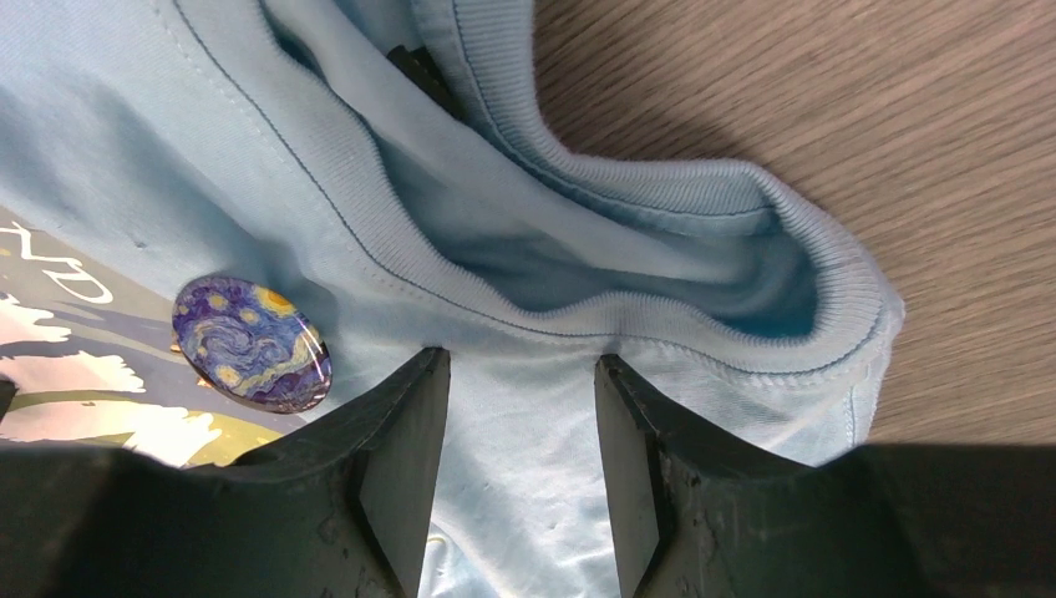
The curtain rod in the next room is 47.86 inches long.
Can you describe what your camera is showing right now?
My two dark gripper fingers are over a light blue garment with a ribbed neckline, a printed design and a glossy oval brooch, lying on a wood-grain surface.
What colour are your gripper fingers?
Black or very dark grey.
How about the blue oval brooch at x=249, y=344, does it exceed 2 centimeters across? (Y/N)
Y
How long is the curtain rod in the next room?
The curtain rod in the next room is 47.86 inches long.
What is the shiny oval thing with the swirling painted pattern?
It looks like a brooch with a Starry Night-style picture on it.
